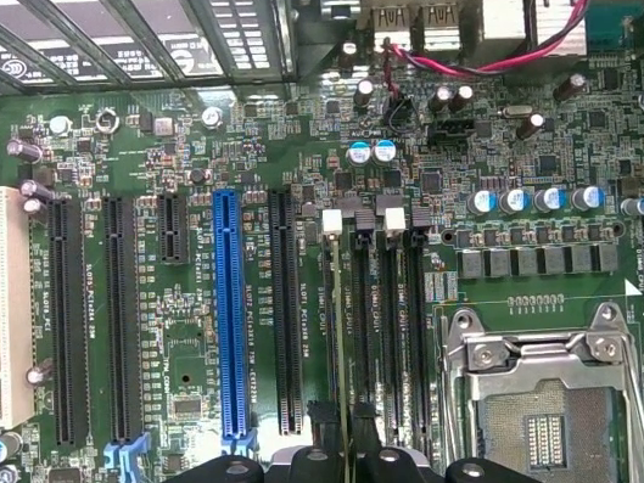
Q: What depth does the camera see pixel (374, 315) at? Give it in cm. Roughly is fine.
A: approximately 18 cm
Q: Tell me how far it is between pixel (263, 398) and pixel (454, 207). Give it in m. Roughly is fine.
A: approximately 0.10 m
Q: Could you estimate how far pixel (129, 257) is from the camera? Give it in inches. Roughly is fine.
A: approximately 7 in
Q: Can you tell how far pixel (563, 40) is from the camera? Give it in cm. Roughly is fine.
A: approximately 16 cm
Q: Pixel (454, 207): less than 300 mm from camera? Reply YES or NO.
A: YES
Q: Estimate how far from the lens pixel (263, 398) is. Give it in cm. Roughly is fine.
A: approximately 18 cm
